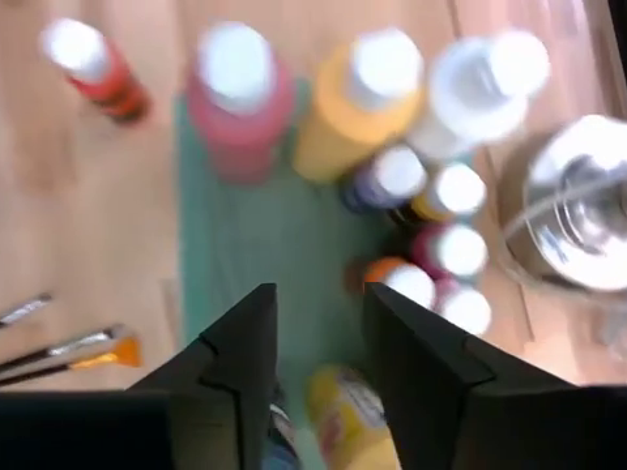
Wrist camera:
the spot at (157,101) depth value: 31.2 cm
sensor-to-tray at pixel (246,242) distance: 31.8 cm
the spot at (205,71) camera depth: 15.5 cm
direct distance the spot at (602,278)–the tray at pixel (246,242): 26.3 cm
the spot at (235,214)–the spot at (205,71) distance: 17.0 cm
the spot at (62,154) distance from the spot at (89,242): 6.8 cm
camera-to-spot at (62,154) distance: 30.1 cm
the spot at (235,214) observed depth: 31.8 cm
